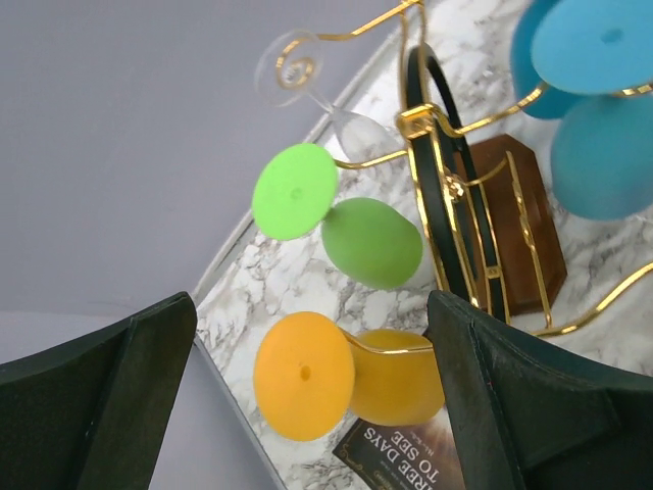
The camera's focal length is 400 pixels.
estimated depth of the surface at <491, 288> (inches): 16.6
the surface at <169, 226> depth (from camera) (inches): 24.2
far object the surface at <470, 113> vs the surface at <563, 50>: surface at <470, 113>
